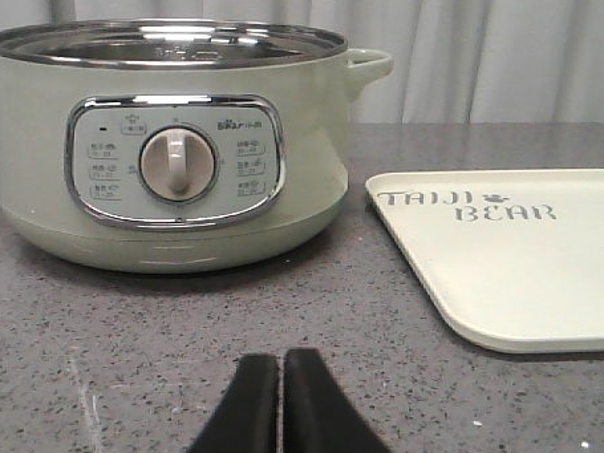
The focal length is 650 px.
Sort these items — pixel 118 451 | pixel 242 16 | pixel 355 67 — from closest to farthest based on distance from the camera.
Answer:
1. pixel 118 451
2. pixel 355 67
3. pixel 242 16

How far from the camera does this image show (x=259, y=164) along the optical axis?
370 mm

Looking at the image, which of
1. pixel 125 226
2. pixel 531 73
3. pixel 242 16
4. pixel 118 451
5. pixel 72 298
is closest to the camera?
pixel 118 451

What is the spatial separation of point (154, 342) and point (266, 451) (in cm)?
27.5

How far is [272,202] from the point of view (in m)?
0.38

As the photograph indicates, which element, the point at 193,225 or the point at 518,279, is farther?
the point at 518,279

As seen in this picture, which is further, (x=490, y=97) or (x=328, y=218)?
(x=490, y=97)

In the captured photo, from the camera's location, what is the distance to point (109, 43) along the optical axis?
52.7 cm

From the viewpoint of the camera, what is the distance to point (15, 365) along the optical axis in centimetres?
32.3

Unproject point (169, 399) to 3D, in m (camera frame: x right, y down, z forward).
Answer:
(-0.062, 0.080, 0.304)

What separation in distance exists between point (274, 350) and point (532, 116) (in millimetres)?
616

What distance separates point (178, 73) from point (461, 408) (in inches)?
8.60

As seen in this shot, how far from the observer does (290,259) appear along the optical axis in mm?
444

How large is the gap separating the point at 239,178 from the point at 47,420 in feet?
0.52

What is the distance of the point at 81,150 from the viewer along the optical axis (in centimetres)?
35.2

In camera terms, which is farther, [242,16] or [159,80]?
[242,16]

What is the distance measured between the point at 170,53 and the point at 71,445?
36.7 centimetres

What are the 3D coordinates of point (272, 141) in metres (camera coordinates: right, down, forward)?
(-0.017, -0.048, 0.371)

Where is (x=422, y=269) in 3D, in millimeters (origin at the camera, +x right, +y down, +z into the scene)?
(74, 26, 408)

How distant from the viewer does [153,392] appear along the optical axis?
1.010 ft

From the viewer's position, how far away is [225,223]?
0.37m

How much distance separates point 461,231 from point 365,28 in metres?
0.40

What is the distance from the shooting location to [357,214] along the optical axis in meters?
0.53
